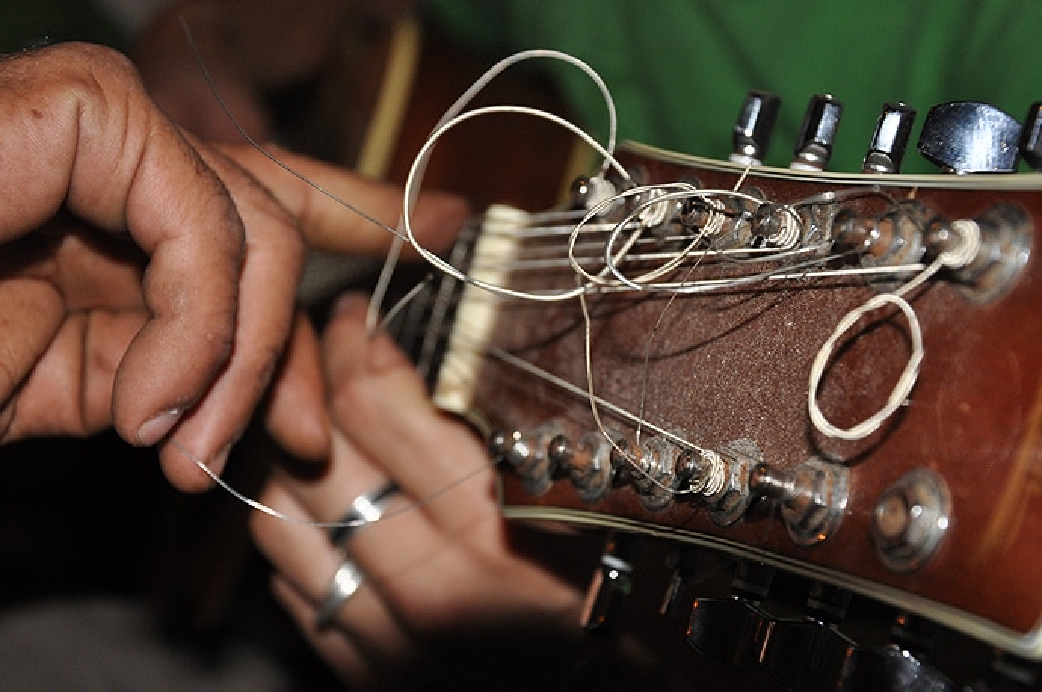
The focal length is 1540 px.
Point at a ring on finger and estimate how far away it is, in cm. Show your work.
Location: (361, 512)
Edges: (331, 541), (394, 482)
Apparent size = sqrt((394 - 331)^2 + (541 - 482)^2) = 86 px
Physical size: about 2.3 cm
Depth = focal length * physical size / apparent size = 1540 * 2.3 / 86 = 41.2 cm
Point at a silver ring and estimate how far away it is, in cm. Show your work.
Location: (339, 593)
Edges: (319, 627), (357, 562)
Apparent size = sqrt((357 - 319)^2 + (627 - 562)^2) = 75 px
Physical size: about 2.1 cm
Depth = focal length * physical size / apparent size = 1540 * 2.1 / 75 = 43.1 cm
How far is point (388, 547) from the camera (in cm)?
40.7
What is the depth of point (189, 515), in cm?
51.0
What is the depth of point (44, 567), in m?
0.574
